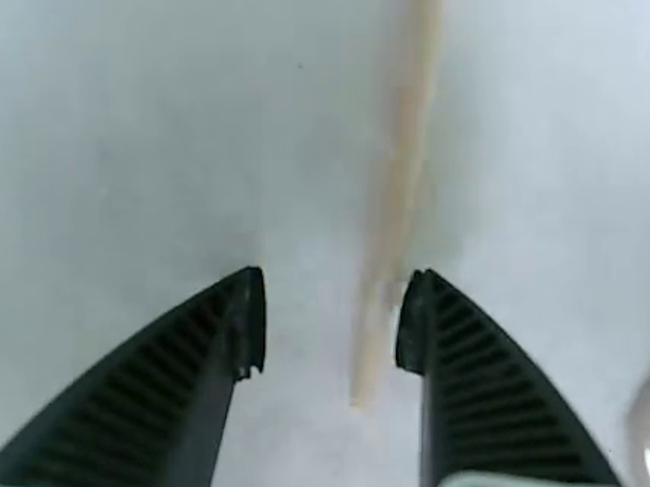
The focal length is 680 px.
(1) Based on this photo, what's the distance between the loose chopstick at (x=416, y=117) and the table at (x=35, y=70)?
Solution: The loose chopstick at (x=416, y=117) and the table at (x=35, y=70) are 0.071 metres apart.
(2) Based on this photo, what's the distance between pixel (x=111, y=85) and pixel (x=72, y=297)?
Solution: Pixel (x=111, y=85) and pixel (x=72, y=297) are 0.042 metres apart.
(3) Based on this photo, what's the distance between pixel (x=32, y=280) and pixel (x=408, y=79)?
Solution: Pixel (x=32, y=280) and pixel (x=408, y=79) are 0.082 metres apart.
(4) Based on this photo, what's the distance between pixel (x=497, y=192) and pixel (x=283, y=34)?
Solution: Pixel (x=497, y=192) and pixel (x=283, y=34) are 0.052 metres apart.
